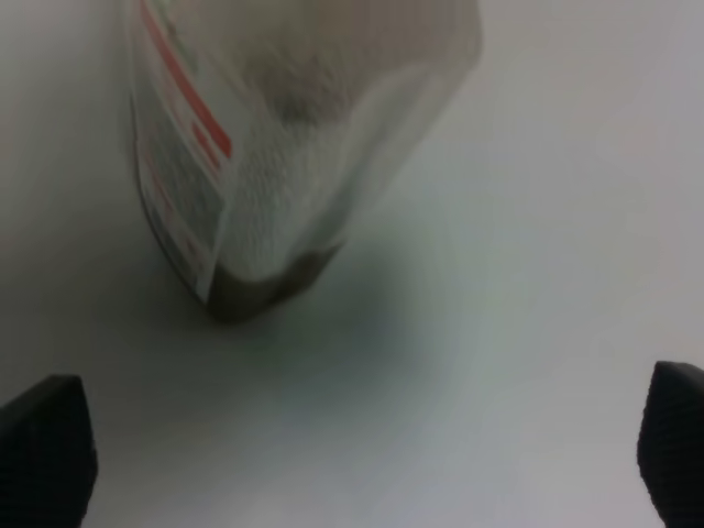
The distance from the camera to the surface at <473, 102> comes out to 252 millimeters.
The surface at <543, 143> is farther from the camera than the surface at <421, 407> by 51 millimeters.
The real-world distance between the surface at <515, 429> and the surface at <523, 292> is approximately 47 millimeters.
Measured from the camera, the surface at <127, 218> is 195 millimeters away.
A string stretched from the surface at <543, 143> to the surface at <473, 102> would measure 32 millimeters.
